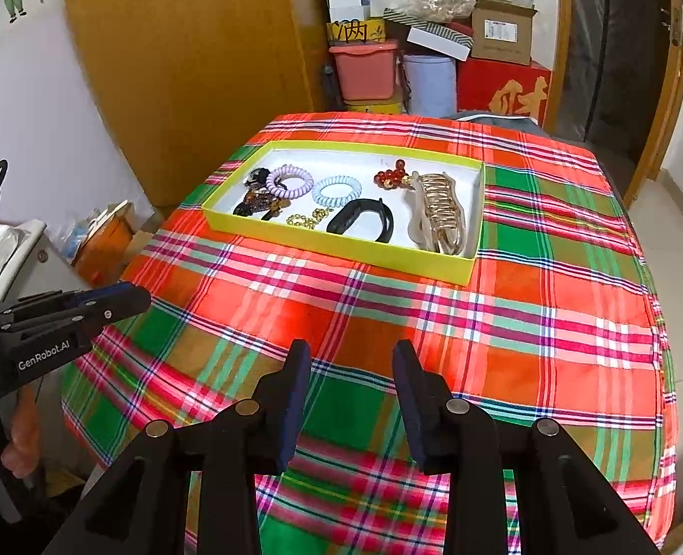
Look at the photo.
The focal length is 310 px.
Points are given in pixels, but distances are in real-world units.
Determine the distance from the point at column 186, row 317 to the point at column 308, row 75. Round it. Answer: About 73 cm.
Determine the distance from the point at column 456, row 408 to the point at column 359, row 315. Round it. Answer: About 16 cm.
Determine the distance from the point at column 134, row 118 to the point at column 334, row 282. Round it. Answer: About 105 cm.
Compare the point at column 308, row 75 with the point at column 359, row 315: which one is closer to the camera? Answer: The point at column 359, row 315.
Find the distance between the point at column 334, row 282 and the camera. Round it. Answer: About 26 cm.
